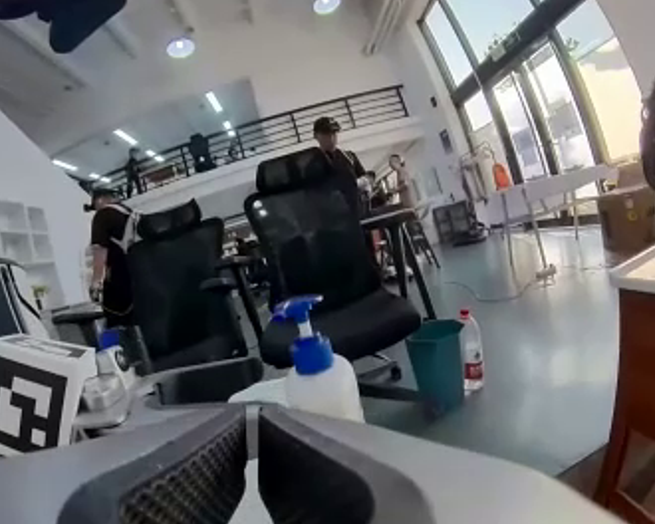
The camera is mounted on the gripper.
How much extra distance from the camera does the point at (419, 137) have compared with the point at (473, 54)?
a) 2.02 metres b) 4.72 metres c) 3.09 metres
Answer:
a
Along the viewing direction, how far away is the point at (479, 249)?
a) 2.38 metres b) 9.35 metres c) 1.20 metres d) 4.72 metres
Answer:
d
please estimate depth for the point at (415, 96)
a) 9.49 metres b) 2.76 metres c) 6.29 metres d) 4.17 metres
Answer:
c
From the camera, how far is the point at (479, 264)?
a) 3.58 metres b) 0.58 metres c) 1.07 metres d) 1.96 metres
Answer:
a
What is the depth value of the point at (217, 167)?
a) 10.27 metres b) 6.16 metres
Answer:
b
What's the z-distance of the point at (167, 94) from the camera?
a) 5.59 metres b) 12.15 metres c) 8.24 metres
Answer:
a
